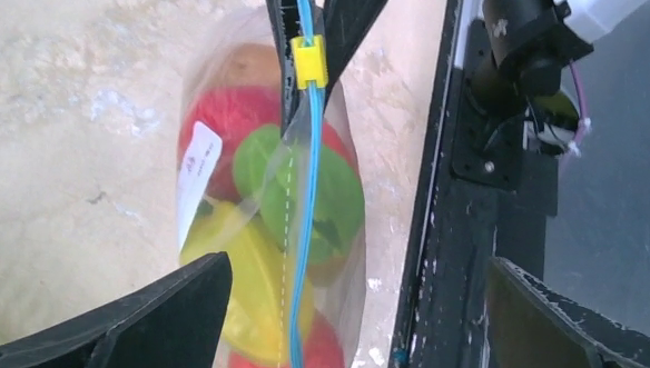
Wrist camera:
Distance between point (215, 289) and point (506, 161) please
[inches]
Approximately 15 in
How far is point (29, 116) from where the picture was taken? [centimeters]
Approximately 42 cm
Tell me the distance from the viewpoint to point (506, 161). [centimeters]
Approximately 45 cm
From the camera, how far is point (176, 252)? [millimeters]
Approximately 392 mm
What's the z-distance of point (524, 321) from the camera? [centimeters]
Approximately 10 cm
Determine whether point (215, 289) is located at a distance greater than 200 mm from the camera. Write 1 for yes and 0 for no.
0
